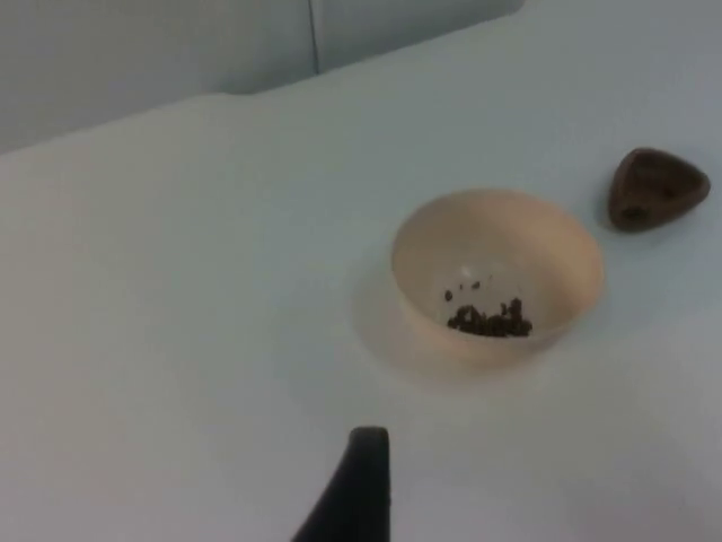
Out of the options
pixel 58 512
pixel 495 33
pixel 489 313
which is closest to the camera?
pixel 58 512

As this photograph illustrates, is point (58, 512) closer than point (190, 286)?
Yes

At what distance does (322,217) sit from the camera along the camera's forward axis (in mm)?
610

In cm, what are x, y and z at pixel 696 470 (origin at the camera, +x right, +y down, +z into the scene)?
(21.0, 11.8, 44.2)

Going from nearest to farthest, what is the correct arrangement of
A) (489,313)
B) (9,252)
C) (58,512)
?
(58,512) < (489,313) < (9,252)

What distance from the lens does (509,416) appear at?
472 millimetres

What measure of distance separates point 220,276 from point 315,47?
1.090 ft

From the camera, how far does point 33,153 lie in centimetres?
68.5

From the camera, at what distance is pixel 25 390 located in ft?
1.637

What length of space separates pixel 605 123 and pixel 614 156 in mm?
51

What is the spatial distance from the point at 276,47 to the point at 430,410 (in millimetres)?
456

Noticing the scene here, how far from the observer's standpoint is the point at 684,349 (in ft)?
1.653

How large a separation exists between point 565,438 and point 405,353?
125 millimetres

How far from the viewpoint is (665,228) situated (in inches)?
23.07

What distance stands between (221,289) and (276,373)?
9.7 cm

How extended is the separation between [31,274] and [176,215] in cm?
12.7

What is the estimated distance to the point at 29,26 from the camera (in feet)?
2.007

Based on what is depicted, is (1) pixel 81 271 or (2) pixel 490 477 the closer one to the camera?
(2) pixel 490 477

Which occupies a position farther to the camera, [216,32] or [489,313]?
[216,32]

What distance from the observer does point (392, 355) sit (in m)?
0.509

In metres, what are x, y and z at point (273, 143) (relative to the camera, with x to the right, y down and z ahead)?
(-0.090, -0.137, 0.682)

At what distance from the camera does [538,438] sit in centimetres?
46.0

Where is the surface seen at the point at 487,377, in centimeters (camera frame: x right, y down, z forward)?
(8.7, 6.7, 49.3)
